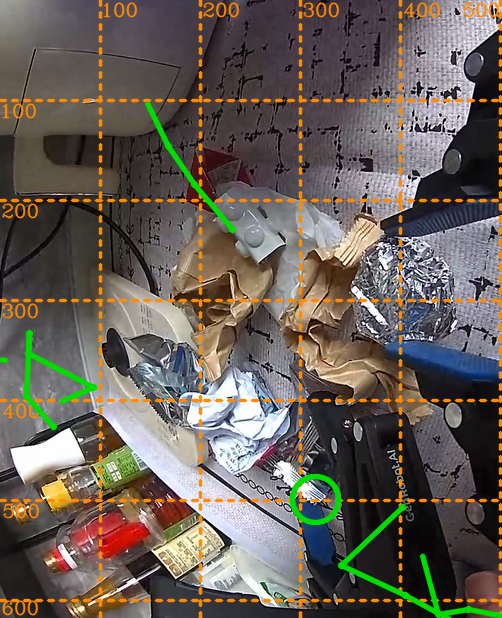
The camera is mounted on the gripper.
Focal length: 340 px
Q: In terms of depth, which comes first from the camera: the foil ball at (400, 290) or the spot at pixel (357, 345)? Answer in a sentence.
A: Of the foil ball at (400, 290) and the spot at pixel (357, 345), the lower depth value goes to the foil ball at (400, 290).
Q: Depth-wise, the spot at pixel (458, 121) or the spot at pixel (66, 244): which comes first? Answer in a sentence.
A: Out of the spot at pixel (458, 121) and the spot at pixel (66, 244), closest to the camera is the spot at pixel (458, 121).
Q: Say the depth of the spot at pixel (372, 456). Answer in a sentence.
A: The camera depth at the spot at pixel (372, 456) is 9.9 centimeters.
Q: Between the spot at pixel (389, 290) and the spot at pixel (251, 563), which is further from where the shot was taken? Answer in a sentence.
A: Seen from the camera, of the spot at pixel (251, 563) and the spot at pixel (389, 290) the further one is the spot at pixel (251, 563).
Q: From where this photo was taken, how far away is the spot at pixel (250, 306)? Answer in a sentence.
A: The image puts the spot at pixel (250, 306) at a depth of 17.4 centimeters.
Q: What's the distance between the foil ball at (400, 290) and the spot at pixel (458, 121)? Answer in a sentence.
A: The distance of the foil ball at (400, 290) from the spot at pixel (458, 121) is about 8.3 centimeters.
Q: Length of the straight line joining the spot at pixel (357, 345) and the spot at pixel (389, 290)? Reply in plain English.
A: Straight-line distance, the spot at pixel (357, 345) to the spot at pixel (389, 290): 5.0 centimeters.
